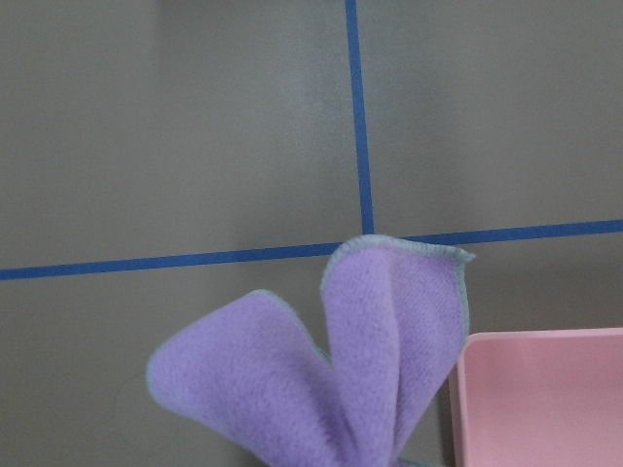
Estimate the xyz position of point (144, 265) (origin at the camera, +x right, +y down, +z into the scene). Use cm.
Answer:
(-15.2, 3.0, 40.8)

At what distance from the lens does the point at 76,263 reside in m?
0.417

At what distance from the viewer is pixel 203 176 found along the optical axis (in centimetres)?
41.5

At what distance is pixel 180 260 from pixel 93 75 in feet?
0.695

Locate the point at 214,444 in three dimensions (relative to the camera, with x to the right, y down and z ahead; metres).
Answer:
(-0.081, 0.176, 0.373)

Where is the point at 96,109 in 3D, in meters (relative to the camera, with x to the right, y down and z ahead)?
(-0.212, -0.120, 0.441)

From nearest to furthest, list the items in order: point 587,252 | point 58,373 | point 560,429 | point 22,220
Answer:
point 560,429 < point 587,252 < point 58,373 < point 22,220

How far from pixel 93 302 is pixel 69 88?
0.217m

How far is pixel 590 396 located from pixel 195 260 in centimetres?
33.7

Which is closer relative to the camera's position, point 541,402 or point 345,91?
point 541,402

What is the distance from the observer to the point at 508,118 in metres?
0.388

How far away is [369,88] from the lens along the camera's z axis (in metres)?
0.409

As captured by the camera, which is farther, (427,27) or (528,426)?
(427,27)

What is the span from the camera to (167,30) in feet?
1.463

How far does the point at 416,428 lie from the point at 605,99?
12.48 inches

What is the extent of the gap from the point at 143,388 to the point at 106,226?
0.151 m

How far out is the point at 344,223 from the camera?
1.284ft

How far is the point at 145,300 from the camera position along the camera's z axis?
402mm

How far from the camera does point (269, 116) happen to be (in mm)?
417

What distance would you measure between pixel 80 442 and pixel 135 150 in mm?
265

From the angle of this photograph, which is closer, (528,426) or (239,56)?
(528,426)

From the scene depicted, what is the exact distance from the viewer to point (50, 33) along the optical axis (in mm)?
464

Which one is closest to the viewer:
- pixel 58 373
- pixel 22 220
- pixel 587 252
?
pixel 587 252
